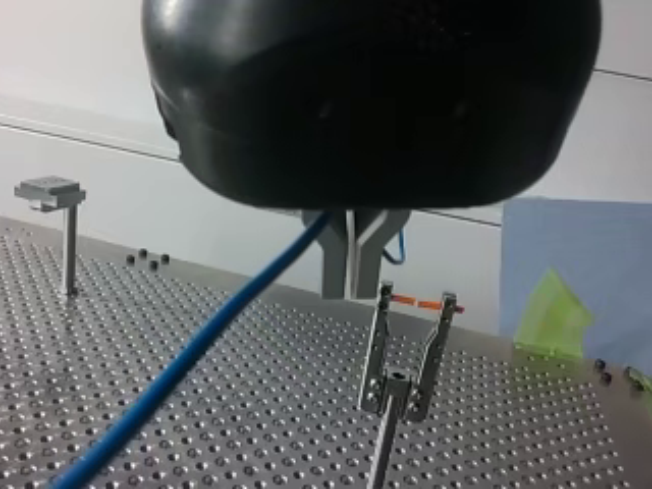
How much distance lies between the spot at column 82, row 166 and the spot at column 294, row 365, point to point?
A. 898 mm
B. 551 mm
=> A. 898 mm
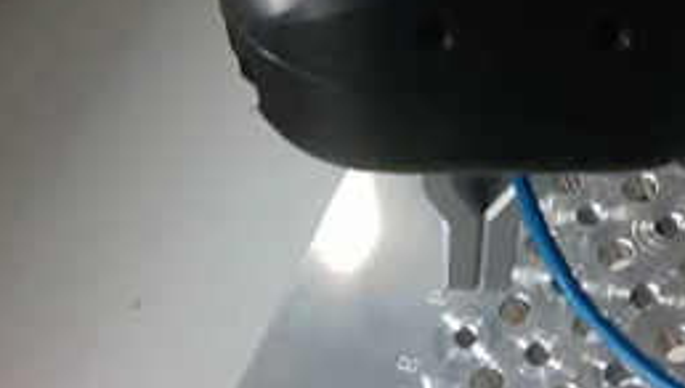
How much distance lies between the spot at column 240, row 112 and the spot at column 94, row 205, point to point?
A. 71 mm
B. 193 mm
C. 320 mm
D. 117 mm
=> C. 320 mm
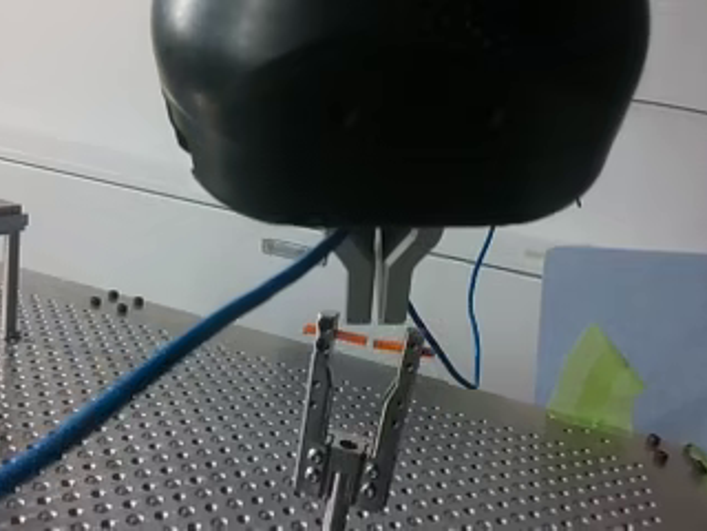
How much distance lies between the spot at column 184, row 288 and the spot at column 648, row 129, point to point?
A. 183 mm
B. 388 mm
C. 823 mm
=> C. 823 mm
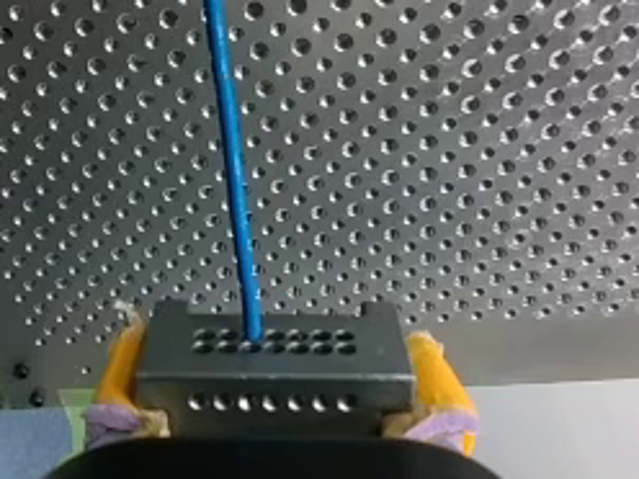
How much distance lies between the spot at column 179, row 194 and the spot at column 189, row 261, point to point?
A. 30 mm
B. 49 mm
=> B. 49 mm
